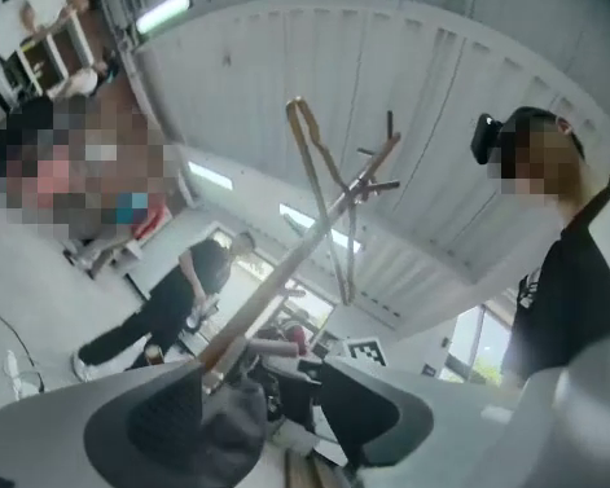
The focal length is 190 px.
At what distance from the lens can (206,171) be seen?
3.144m

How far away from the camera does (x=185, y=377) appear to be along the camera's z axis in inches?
2.26

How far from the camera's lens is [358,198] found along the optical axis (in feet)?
1.454

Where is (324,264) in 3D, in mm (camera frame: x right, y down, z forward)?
(376, 393, 3756)

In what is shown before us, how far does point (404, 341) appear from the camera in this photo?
322.7 cm

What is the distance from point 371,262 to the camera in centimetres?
301.0

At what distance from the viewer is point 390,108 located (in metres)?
1.527

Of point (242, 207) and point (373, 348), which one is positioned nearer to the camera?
point (373, 348)

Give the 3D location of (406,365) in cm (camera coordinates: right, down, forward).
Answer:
(186.2, 207.8, 299.2)

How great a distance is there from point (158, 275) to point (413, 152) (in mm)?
4841

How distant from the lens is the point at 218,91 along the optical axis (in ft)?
7.243

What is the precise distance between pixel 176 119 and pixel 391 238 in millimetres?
4230

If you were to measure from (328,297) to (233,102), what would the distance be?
11.629 feet

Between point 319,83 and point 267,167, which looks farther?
point 267,167

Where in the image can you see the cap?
(229, 427)

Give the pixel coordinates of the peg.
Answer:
(242, 329)

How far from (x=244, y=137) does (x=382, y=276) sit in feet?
9.823

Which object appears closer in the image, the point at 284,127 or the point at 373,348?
the point at 373,348

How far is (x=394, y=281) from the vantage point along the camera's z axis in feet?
9.814
